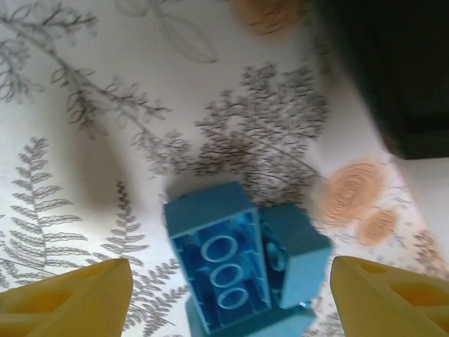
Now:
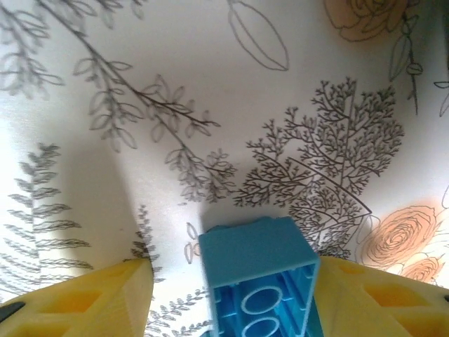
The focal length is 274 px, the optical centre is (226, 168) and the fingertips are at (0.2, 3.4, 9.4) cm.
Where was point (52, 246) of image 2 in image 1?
[51, 222]
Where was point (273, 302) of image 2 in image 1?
[229, 249]
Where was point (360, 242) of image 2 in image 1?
[315, 201]
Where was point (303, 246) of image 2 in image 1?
[242, 200]
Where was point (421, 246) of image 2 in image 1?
[372, 201]
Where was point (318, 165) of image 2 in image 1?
[260, 135]
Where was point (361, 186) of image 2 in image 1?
[302, 150]
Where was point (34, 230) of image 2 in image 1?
[36, 209]
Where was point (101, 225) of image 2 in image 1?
[88, 201]
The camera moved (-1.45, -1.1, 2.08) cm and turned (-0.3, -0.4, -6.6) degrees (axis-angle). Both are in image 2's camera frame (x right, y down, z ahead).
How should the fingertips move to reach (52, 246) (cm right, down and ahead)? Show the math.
Same point in image 1: (51, 222)
Lens distortion: small
Corrected for the turn = (51, 222) rotated by (0.3, 0.4, 6.6) degrees = (49, 200)
Disparity in y = 200 − 246 = -46 px
Pixels from centre = 200 − 168 = 32 px
Depth = (focal length × move down − pixels from centre × move ahead) / disparity = (274 × (-1.1) − 32 × 2.08) / (-46) = (-301.4 − 66.56) / (-46) = -367.96 / (-46) = 8.0 cm
Right of the camera = (x − centre x) × depth / focal length = (52 − 226) × 8.0 / 274 = -5.1 cm
Down from the camera = (y − centre y) × depth / focal length = (246 − 168) × 8.0 / 274 = 2.3 cm
From the fingertips = (right, down, depth) − fingertips = (-5.1, 2.3, 8.0) − (0.2, 3.4, 9.4) = (-5.3, -1.1, -1.4) cm
Is that point where the fingertips would close? no
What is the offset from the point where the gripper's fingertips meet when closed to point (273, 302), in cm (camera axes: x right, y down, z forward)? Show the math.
Same point in image 1: (229, 249)
Lens distortion: small
Corrected for the turn = (229, 249) rotated by (0.3, 0.4, 6.6) degrees = (222, 247)
Disparity in y = 247 − 302 = -55 px
Pixels from centre = 247 − 168 = 79 px
Depth = (focal length × move down − pixels from centre × move ahead) / disparity = (274 × (-1.1) − 79 × 2.08) / (-55) = (-301.4 − 164.32) / (-55) = -465.72 / (-55) = 8.5 cm
Right of the camera = (x − centre x) × depth / focal length = (273 − 226) × 8.5 / 274 = 1.5 cm
Down from the camera = (y − centre y) × depth / focal length = (302 − 168) × 8.5 / 274 = 4.2 cm
From the fingertips = (right, down, depth) − fingertips = (1.5, 4.2, 8.5) − (0.2, 3.4, 9.4) = (1.3, 0.8, -0.9) cm
Is that point where the fingertips would close? yes
